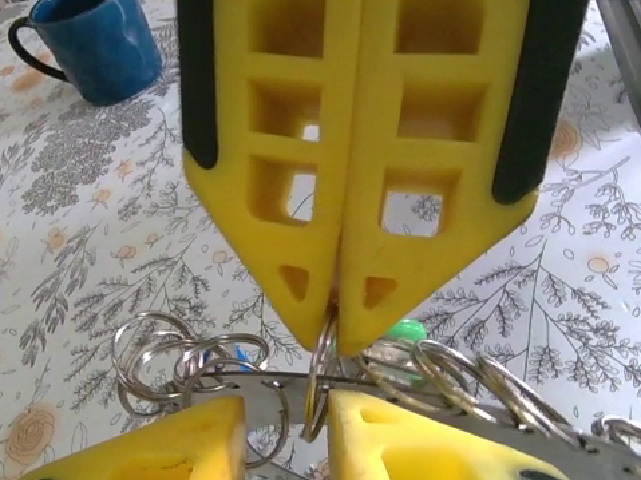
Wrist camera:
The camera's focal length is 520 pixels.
Query: What left/right and up/down correction puts the blue mug at (91, 23) dead ahead of the jaws, in metres?
Result: 0.148 m to the left; 0.039 m up
Query: Project the fingertip-to-blue mug at (91, 23) vector onto the approach axis: how long is it, in metres?
Result: 0.368 m
